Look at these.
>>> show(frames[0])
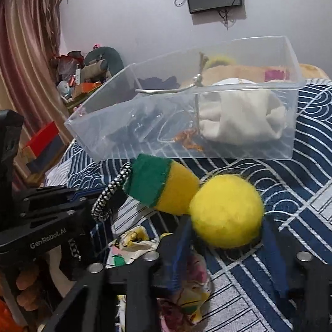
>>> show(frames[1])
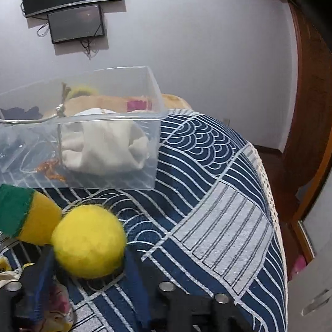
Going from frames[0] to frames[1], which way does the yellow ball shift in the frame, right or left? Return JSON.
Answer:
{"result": "left"}
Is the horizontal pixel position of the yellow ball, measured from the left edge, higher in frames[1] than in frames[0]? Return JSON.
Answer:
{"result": "no"}
